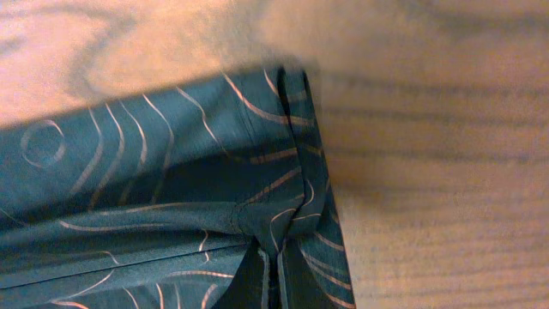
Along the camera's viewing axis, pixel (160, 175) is 0.150 m out.
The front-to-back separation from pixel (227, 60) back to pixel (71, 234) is 0.023 m.
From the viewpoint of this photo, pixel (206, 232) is 0.143 m away.
